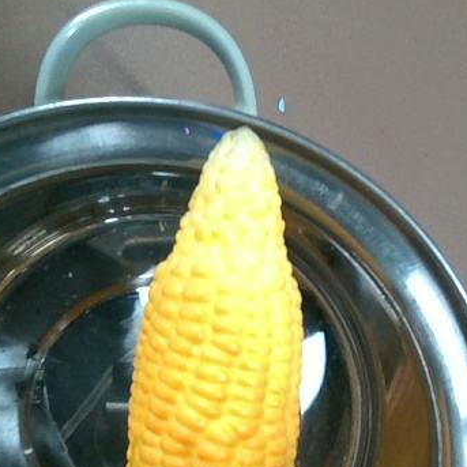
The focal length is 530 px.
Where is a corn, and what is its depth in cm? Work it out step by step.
Position in the image: (215, 383)
Edges: (133, 375), (300, 383)
Span in pixels = sqrt((300 - 133)**2 + (383 - 375)**2) = 167 px
True span ~ 4.1 cm
Depth = focal length * true span / span in pixels = 530 * 4.1 / 167 = 13.0 cm
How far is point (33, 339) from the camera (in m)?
0.238
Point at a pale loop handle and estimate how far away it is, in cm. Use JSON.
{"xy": [145, 12], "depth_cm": 18.5}
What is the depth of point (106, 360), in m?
0.253
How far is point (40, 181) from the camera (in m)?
0.174
